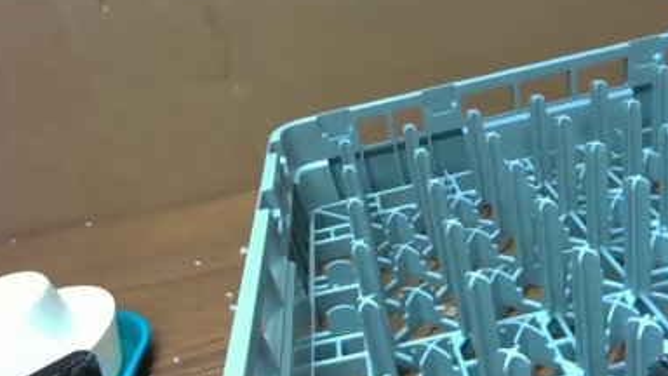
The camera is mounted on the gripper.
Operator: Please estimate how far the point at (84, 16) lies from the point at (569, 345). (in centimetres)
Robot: 53.5 centimetres
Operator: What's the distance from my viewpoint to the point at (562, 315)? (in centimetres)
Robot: 32.4 centimetres
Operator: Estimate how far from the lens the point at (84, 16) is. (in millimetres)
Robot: 578 millimetres
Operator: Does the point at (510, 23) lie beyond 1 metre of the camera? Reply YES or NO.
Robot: NO
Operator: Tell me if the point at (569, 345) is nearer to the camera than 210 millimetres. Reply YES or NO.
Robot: NO
